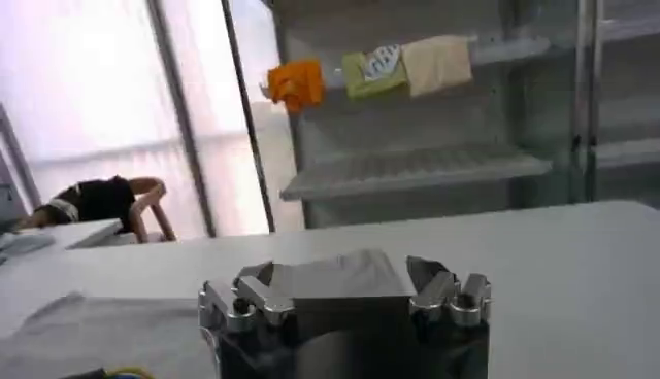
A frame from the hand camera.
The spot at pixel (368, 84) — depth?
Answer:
108.8cm
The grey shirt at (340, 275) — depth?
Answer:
49.0cm
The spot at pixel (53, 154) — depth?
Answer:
213.8cm
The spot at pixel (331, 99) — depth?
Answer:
149.1cm
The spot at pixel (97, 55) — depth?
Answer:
189.6cm
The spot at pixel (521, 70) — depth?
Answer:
131.2cm
